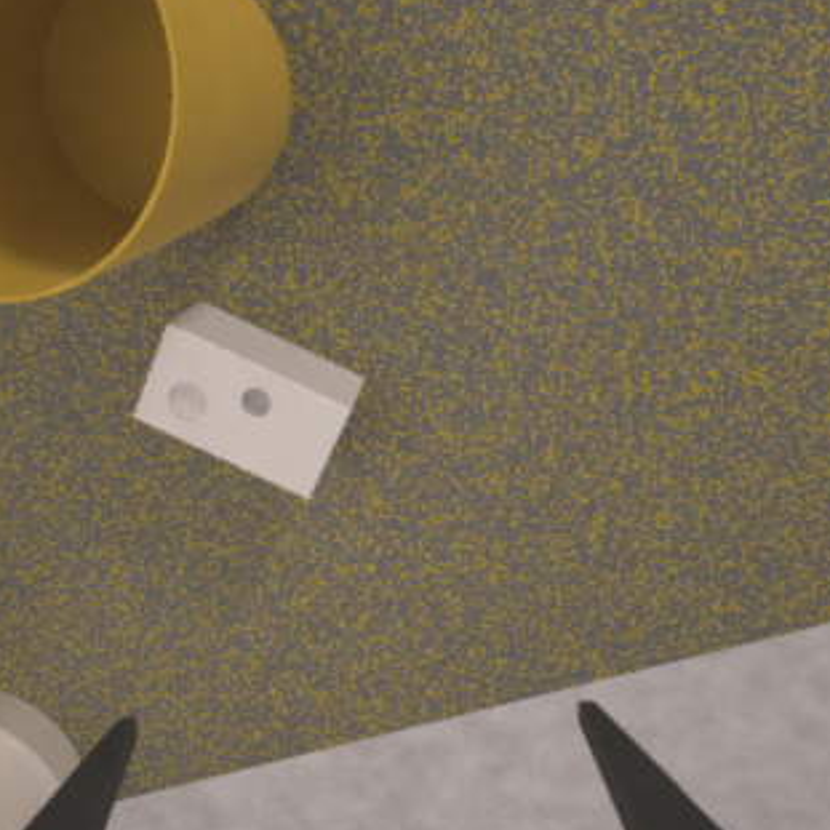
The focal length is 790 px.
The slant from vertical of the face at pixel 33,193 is 3 degrees.
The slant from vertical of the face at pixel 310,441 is 90 degrees.
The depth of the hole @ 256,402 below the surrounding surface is 0.6 centimeters.
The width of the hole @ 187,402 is 1.3 centimeters.
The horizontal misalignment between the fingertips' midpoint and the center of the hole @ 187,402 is 7.2 centimeters.
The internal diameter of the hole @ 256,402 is 1.0 centimeters.
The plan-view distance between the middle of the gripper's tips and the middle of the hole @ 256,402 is 5.0 centimeters.
